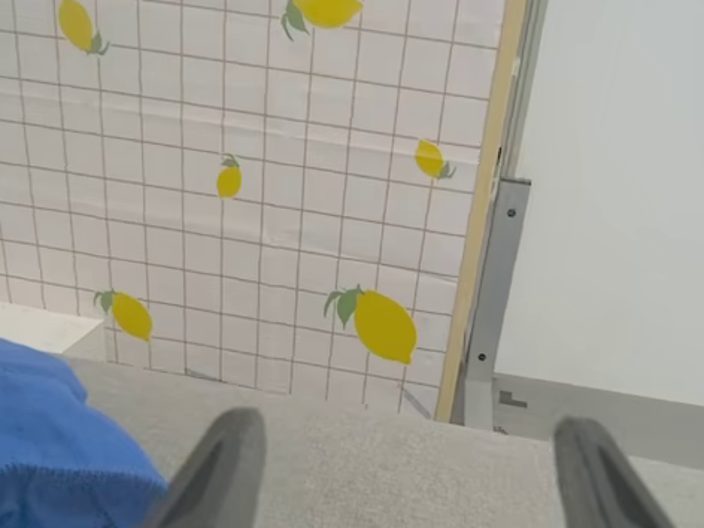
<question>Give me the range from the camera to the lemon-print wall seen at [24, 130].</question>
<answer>about 92.0 cm</answer>
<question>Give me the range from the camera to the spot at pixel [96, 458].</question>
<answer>about 26.8 cm</answer>
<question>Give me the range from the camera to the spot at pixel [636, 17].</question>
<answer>about 92.4 cm</answer>
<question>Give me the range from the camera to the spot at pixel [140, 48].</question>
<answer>about 86.3 cm</answer>
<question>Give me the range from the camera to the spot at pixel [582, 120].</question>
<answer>about 96.9 cm</answer>
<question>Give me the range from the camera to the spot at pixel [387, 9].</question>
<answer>about 80.1 cm</answer>
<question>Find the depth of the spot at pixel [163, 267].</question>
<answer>about 94.3 cm</answer>
